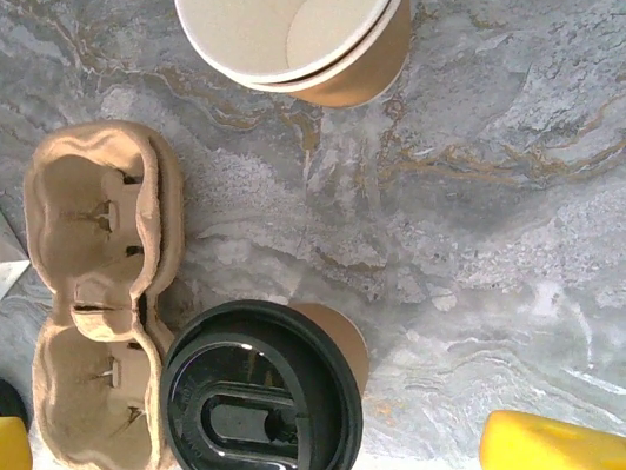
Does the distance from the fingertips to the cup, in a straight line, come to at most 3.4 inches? No.
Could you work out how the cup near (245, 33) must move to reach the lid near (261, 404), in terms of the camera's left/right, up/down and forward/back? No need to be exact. Right: 0 inches, down: 6 inches and back: 0 inches.
